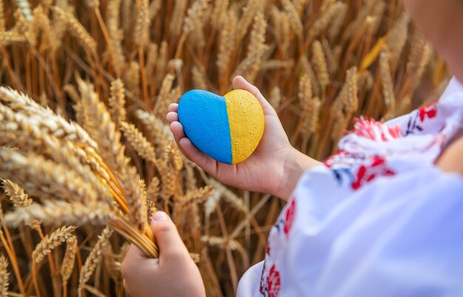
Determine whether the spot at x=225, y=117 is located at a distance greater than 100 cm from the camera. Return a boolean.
false

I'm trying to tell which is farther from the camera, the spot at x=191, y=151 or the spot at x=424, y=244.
the spot at x=191, y=151

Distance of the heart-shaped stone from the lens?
64.5 cm

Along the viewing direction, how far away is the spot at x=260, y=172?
64.5 cm

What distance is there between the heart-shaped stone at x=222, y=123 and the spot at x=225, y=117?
0.6 cm

